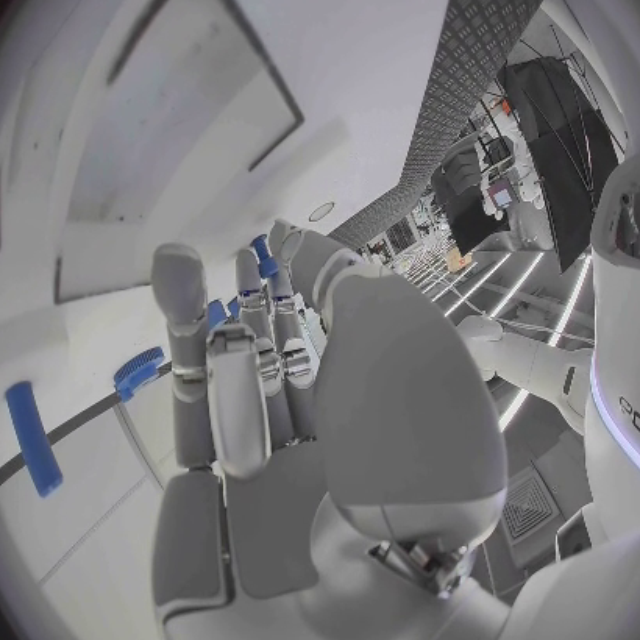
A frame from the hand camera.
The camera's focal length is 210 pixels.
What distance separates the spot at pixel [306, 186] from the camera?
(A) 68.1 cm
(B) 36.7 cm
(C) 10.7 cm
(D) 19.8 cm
(C)
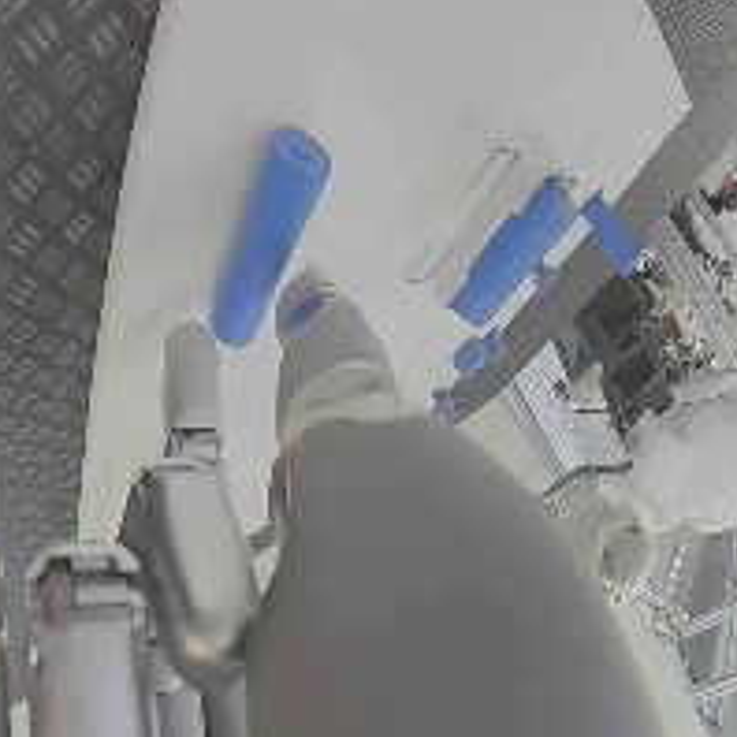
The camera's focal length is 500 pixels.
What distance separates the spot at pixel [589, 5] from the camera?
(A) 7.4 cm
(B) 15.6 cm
(B)
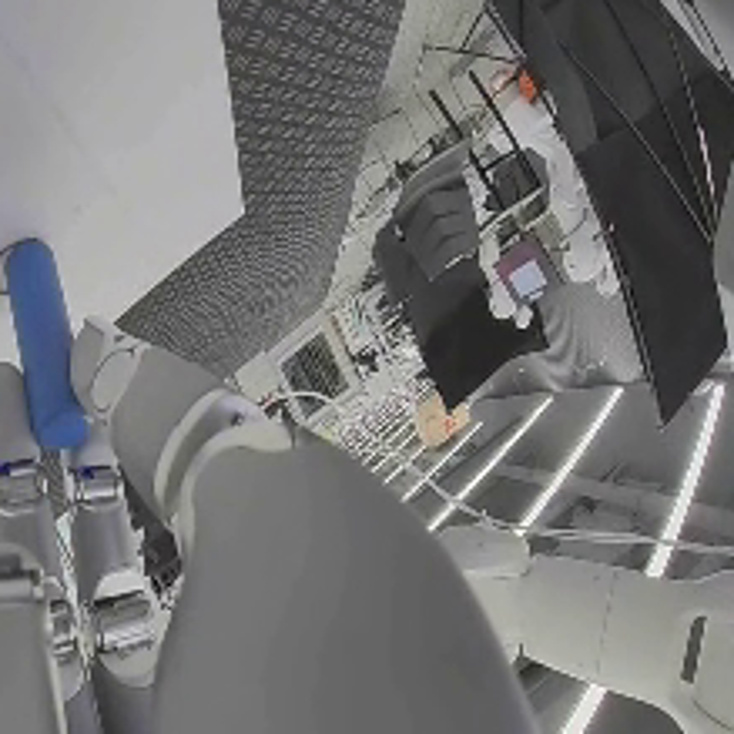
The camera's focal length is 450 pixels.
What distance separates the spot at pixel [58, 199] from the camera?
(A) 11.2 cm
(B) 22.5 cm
(A)
